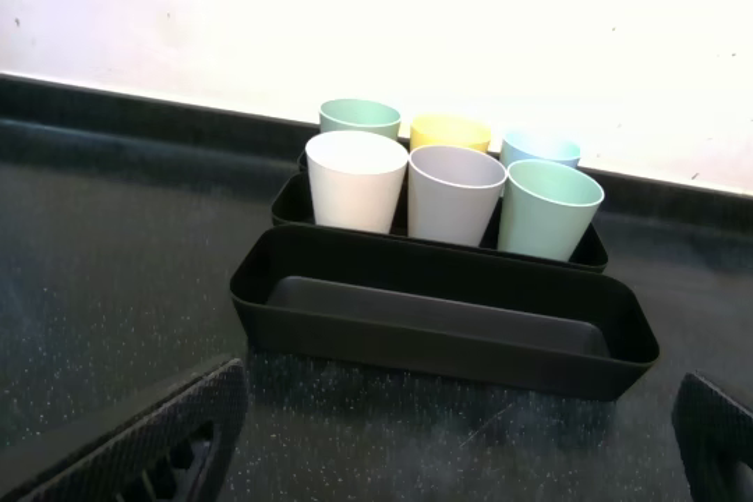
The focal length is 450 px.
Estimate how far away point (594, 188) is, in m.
0.356
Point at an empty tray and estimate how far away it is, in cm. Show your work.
Position in the image: (434, 350)
Opposite edges: (232, 279), (656, 342)
Apparent size = √((656 - 232)² + (342 - 279)²) = 429 px
Actual size ≈ 26.6 cm
Depth = focal length · actual size / apparent size = 450 · 26.6 / 429 = 27.9 cm
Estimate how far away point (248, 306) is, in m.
0.259
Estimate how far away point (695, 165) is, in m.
0.490
